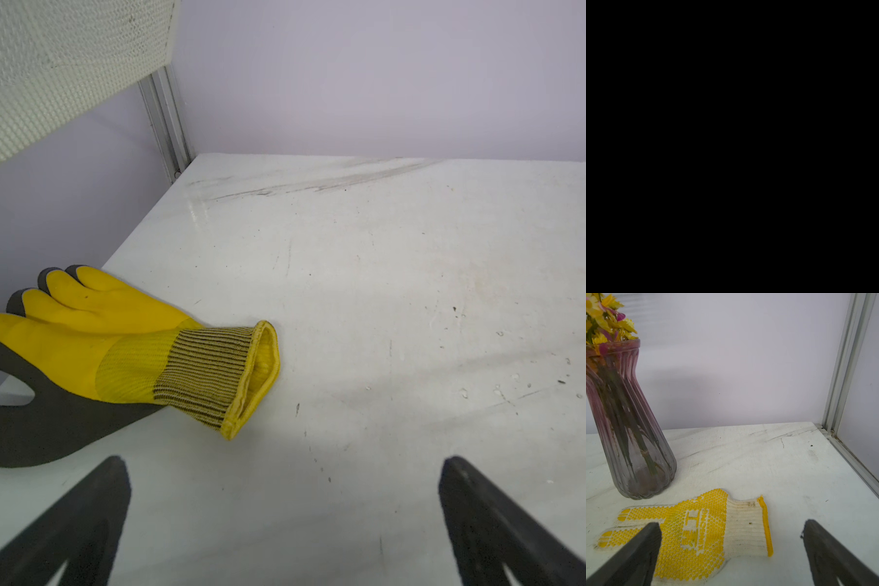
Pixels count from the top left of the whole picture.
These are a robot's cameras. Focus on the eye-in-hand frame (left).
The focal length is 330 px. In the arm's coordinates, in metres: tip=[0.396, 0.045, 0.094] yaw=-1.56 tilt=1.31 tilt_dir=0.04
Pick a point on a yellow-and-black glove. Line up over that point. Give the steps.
Yellow-and-black glove: at (91, 354)
Spot straight below the gripper: (309, 545)
Gap right in the picture ≈ -0.130 m
Gap up in the picture ≈ 0.087 m
Picture right, in the arm's axes = (cos(yaw), sin(yaw)) = (cos(-1.56), sin(-1.56)) = (0.011, -1.000)
Picture up, in the arm's axes = (-sin(yaw), cos(yaw)) = (1.000, 0.011)
Move = gap right × picture right + gap up × picture up = -0.130 × (0.011, -1.000) + 0.087 × (1.000, 0.011) = (0.086, 0.131) m
Target = tip + move = (0.396, 0.045) + (0.086, 0.131) = (0.482, 0.176) m
Length of the move = √(0.086² + 0.131²) = 0.157 m
Already lined up (within 0.02 m)? 0.157 ≥ 0.02, so no
